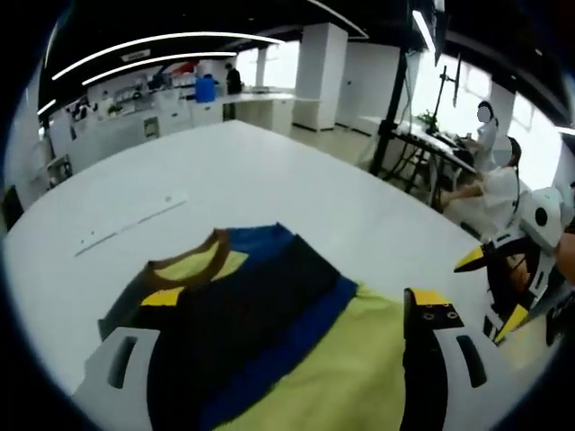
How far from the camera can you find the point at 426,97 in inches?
106.97

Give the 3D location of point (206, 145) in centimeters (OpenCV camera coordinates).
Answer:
(-30.8, -23.3, 58.4)

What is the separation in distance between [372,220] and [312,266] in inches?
7.14

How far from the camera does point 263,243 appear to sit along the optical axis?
0.27 m

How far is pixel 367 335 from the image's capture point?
0.547 ft

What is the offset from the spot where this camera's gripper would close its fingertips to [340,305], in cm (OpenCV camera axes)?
(5.3, 5.2, 6.3)

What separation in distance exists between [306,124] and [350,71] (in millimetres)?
1876

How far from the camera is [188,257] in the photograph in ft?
0.75

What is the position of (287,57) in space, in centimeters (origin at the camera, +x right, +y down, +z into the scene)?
(-21.3, -416.7, 387.9)

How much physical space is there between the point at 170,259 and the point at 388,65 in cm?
480.1

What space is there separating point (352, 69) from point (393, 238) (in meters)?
4.84

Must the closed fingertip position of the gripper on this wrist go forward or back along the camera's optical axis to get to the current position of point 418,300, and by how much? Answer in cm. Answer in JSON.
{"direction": "back", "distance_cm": 4.8}

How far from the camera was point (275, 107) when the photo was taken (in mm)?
2505

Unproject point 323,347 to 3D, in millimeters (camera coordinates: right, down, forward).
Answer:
(30, 140, 159)

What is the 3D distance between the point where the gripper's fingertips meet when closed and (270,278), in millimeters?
101

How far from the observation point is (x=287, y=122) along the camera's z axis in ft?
9.38

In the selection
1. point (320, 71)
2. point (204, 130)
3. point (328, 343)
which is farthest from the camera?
point (320, 71)

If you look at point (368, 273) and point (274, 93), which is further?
point (274, 93)

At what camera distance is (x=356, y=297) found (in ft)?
0.66

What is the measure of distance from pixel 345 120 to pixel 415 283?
4.80m

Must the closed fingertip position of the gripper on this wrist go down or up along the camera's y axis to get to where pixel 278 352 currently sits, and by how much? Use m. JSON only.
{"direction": "down", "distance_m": 0.084}

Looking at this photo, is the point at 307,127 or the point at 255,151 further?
the point at 307,127

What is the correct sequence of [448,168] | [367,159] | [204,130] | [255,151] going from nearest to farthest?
[255,151] < [204,130] < [448,168] < [367,159]

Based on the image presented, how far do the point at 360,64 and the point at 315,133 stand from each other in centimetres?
219.4

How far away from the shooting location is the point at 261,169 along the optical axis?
46.4cm

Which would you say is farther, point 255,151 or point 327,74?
point 327,74

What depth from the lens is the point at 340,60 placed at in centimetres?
307.3
